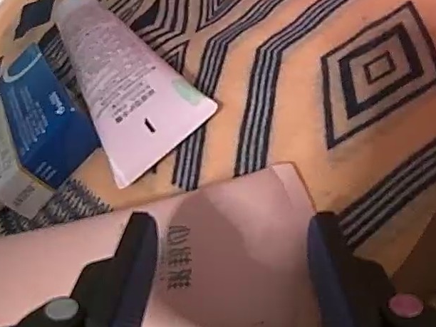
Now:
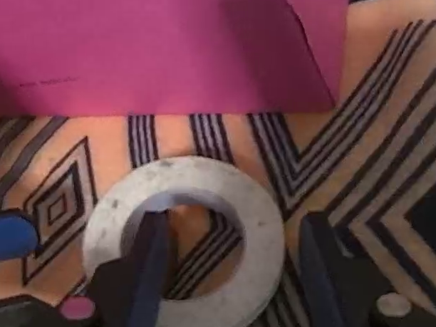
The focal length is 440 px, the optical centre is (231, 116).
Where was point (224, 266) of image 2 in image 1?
out of view
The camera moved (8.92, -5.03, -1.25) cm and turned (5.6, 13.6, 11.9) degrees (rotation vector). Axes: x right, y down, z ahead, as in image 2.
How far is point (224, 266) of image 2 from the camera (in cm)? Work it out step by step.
In image 1: out of view, so can't triangulate
Depth ≈ 13.2 cm
